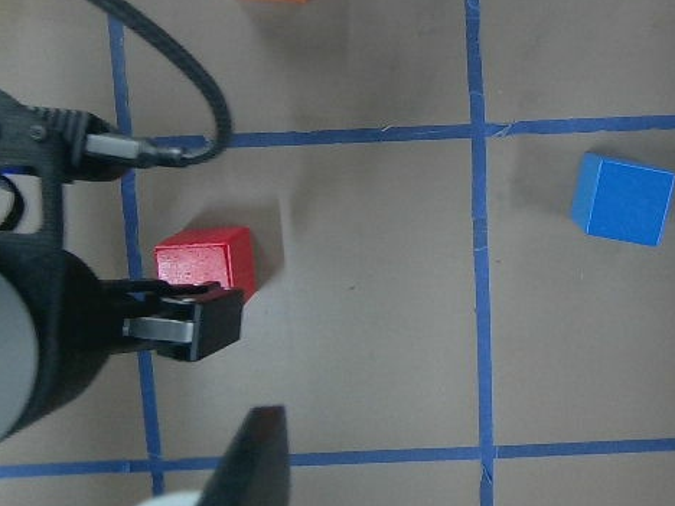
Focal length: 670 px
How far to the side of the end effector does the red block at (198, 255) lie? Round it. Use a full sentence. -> Measured left/right from the fingertips, the red block at (198, 255) sits 16 cm left.
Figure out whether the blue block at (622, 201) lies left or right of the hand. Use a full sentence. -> To center on the blue block at (622, 201), the arm must translate right.
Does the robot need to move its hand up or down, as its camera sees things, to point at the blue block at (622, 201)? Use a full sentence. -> In my own camera frame, to point at the blue block at (622, 201) I have to go up.
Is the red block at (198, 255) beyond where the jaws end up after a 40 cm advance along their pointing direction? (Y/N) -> N
